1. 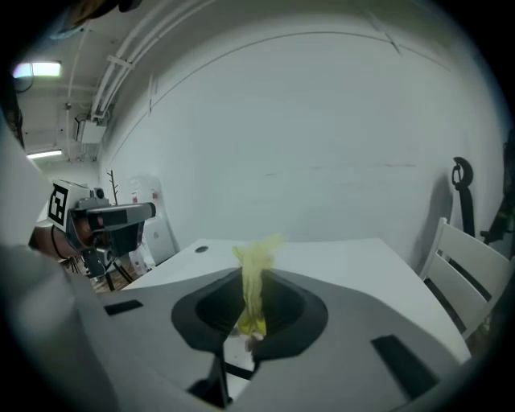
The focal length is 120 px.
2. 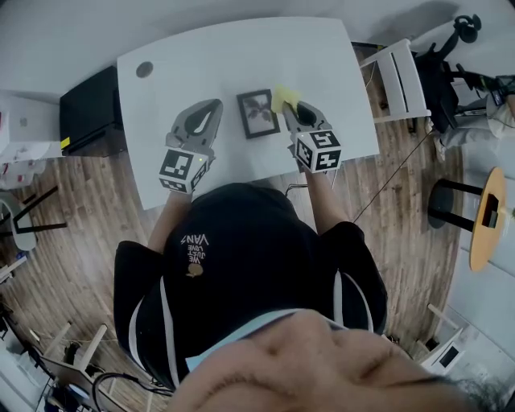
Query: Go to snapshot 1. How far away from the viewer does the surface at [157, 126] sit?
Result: 93 centimeters
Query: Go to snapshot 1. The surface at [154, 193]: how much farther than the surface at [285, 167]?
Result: 34 centimeters
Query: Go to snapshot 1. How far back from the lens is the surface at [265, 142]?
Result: 70 centimeters
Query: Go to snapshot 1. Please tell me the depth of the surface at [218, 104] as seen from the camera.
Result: 71 centimeters
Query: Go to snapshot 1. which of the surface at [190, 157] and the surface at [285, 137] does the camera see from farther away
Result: the surface at [190, 157]
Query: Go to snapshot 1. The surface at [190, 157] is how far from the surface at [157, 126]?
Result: 67 centimeters
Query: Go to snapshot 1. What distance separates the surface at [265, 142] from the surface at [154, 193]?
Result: 119 centimeters
